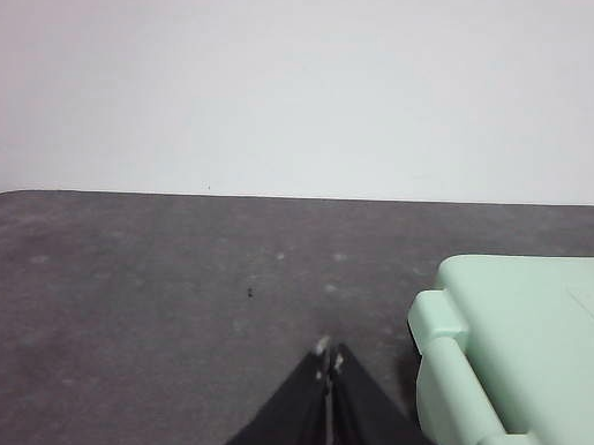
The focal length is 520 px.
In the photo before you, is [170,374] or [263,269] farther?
[263,269]

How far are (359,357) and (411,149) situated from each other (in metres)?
0.405

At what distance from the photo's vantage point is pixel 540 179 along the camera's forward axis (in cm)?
74.8

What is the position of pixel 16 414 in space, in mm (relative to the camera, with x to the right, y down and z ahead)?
(-172, 118, 332)

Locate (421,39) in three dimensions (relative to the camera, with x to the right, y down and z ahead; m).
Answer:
(0.159, -0.233, 0.666)

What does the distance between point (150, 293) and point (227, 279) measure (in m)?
0.071

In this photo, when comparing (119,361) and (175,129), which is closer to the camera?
(119,361)

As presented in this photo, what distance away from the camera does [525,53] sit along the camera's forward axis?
67.8 cm

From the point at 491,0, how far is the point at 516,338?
1.725ft

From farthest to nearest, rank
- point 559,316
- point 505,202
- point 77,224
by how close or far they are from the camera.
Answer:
point 505,202 > point 77,224 > point 559,316

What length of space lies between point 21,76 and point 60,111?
0.185 feet

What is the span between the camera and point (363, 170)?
2.399ft

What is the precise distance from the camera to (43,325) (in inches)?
16.68

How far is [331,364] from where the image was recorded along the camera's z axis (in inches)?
4.21

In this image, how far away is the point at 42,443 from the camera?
31.0 cm

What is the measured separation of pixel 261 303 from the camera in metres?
0.463

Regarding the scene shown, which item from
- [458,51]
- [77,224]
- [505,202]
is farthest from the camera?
[505,202]

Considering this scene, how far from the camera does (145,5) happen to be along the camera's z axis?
637 mm

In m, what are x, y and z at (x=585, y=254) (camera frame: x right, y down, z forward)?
(0.332, 0.036, 0.587)

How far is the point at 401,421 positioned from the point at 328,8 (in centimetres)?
63.5

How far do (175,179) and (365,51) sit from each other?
11.83 inches

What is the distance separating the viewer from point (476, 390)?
24.9 centimetres

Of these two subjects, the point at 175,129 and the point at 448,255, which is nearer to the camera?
the point at 448,255
